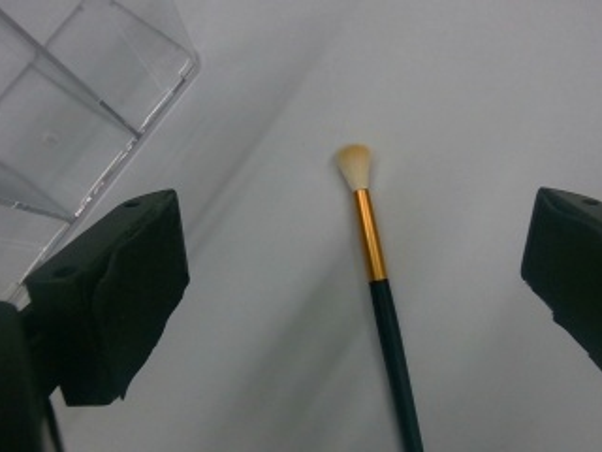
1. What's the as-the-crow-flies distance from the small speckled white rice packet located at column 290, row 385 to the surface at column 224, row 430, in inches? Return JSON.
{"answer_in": null}
2. If I'm looking through this camera, how far away is the surface at column 379, row 55, in inches? Return JSON.
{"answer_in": 6.8}
3. Where in the image do you see a makeup brush, and how far from the camera (in inches)? Return JSON.
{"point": [371, 242], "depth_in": 6.1}
